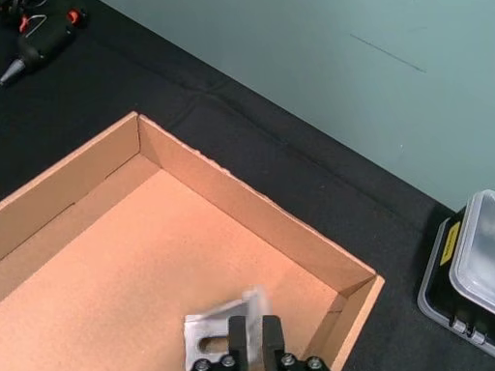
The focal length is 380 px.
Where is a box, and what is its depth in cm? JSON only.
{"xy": [479, 287], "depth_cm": 22.2}
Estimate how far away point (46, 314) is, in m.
0.221
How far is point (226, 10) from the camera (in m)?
0.652
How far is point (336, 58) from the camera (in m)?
0.583
